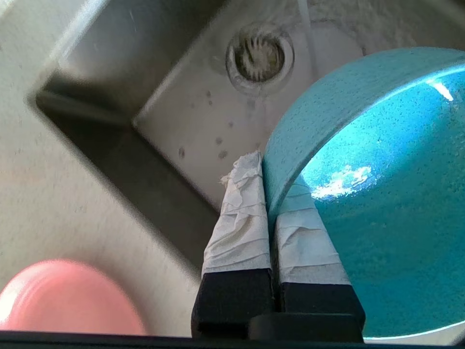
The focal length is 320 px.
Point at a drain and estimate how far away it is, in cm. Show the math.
Position in the image: (260, 51)
Endpoints: (260, 23), (260, 96)
Apparent size = 96 - 23 = 73 px
True size ≈ 11.8 cm
Distance from the camera = focal length * true size / apparent size = 320 * 11.8 / 73 = 51.7 cm
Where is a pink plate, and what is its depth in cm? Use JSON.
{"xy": [60, 297], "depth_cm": 34.8}
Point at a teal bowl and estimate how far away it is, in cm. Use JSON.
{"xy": [407, 137], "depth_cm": 14.7}
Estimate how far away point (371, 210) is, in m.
0.160
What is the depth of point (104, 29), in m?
0.399
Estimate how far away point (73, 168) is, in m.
0.359
